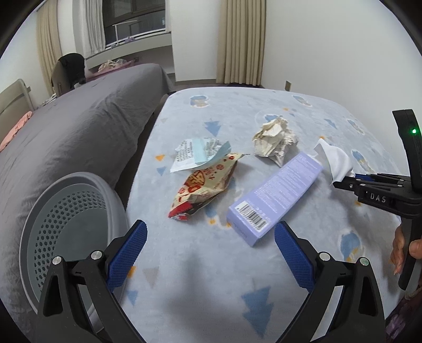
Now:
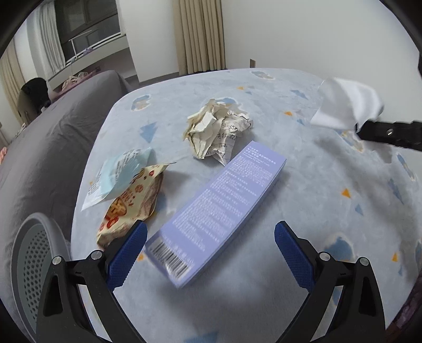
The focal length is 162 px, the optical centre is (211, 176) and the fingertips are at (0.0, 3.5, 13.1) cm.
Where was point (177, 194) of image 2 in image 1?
[243, 179]
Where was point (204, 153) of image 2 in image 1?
[268, 153]
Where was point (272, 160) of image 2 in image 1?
[314, 166]
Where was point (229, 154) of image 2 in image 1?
[283, 157]
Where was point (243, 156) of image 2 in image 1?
[296, 160]
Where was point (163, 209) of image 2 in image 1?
[233, 188]
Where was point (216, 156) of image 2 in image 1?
[274, 157]
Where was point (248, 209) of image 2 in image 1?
[301, 193]
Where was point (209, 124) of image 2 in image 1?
[278, 133]
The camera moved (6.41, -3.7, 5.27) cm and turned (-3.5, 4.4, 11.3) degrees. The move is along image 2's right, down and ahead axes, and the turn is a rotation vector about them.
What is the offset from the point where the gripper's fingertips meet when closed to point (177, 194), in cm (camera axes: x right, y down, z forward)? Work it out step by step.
In image 1: (243, 179)
Lens distortion: small
Without the rotation = (243, 179) rotated by (3.5, -4.4, -11.3) degrees = (229, 164)
Disparity in x = 229 − 177 = 52 px
Pixels from centre = 229 − 211 = 18 px
Depth = (focal length × move right − pixels from centre × move ahead) ÷ disparity = (162 × 6.41 − 18 × 5.27) ÷ 52 = (1038.42 − 94.86) ÷ 52 = 943.56 ÷ 52 = 18.1 cm
Right of the camera = (x − centre x) × depth ÷ focal length = (177 − 211) × 18.1 ÷ 162 = -3.8 cm
Down from the camera = (y − centre y) × depth ÷ focal length = (194 − 176) × 18.1 ÷ 162 = 2.0 cm
From the fingertips = (right, down, depth) − fingertips = (-3.8, 2.0, 18.1) − (0.0, 3.5, 13.1) = (-3.8, -1.5, 5.0) cm
Would the fingertips close on that exact spot? no
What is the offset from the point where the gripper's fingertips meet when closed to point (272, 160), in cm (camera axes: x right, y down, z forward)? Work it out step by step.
In image 1: (314, 166)
Lens distortion: too large to triangulate
Depth by eye ≈ 15.1 cm
Right of the camera ≈ 5.9 cm
Down from the camera ≈ -1.6 cm
From the fingertips = (right, down, depth) − fingertips = (5.9, -1.6, 15.1) − (0.0, 3.5, 13.1) = (5.9, -5.1, 2.0) cm
Would the fingertips close on that exact spot? no
